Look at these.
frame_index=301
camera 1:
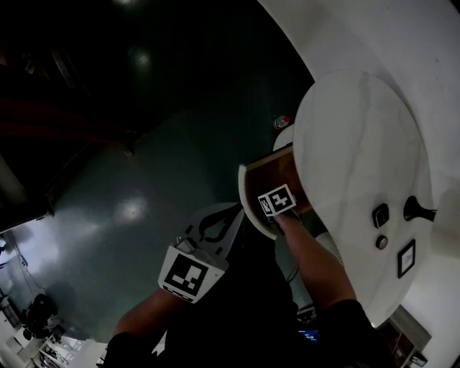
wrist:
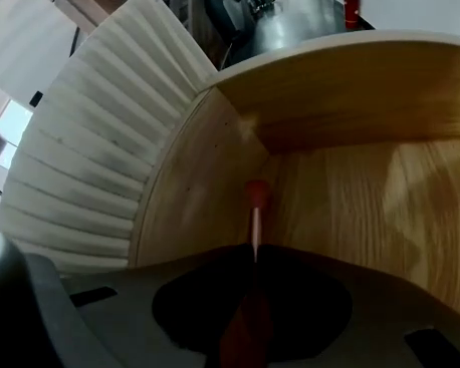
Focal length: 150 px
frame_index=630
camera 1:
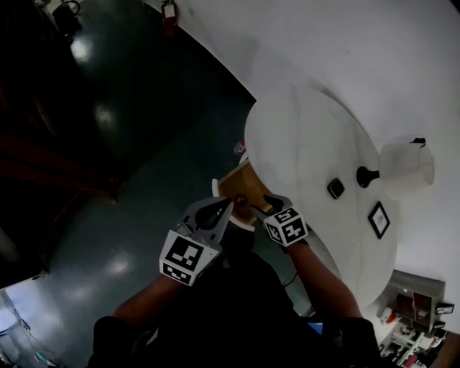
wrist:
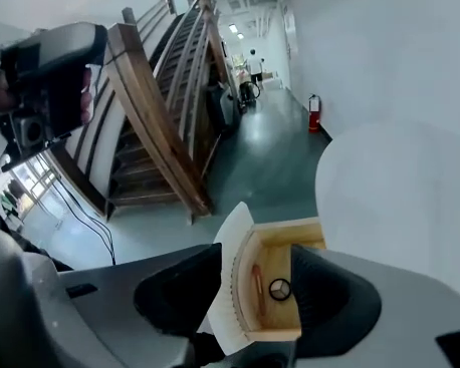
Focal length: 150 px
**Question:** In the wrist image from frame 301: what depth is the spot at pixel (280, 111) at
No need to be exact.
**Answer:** roughly 10 cm

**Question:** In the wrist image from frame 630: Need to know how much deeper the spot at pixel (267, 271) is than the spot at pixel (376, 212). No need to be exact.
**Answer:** roughly 21 cm

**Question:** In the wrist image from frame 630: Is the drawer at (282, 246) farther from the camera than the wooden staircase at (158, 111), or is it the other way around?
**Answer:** the wooden staircase

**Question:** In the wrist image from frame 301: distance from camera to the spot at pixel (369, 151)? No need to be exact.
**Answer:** roughly 10 cm

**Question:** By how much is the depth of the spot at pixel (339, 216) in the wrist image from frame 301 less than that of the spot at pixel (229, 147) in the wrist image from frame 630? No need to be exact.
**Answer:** 182 cm

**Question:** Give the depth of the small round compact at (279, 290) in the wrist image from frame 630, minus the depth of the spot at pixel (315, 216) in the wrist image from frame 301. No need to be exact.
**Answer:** 17 cm

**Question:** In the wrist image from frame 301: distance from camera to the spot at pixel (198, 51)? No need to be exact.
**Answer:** roughly 8 cm

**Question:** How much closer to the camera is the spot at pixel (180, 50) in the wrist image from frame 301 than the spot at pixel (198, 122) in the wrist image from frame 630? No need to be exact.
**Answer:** 143 cm

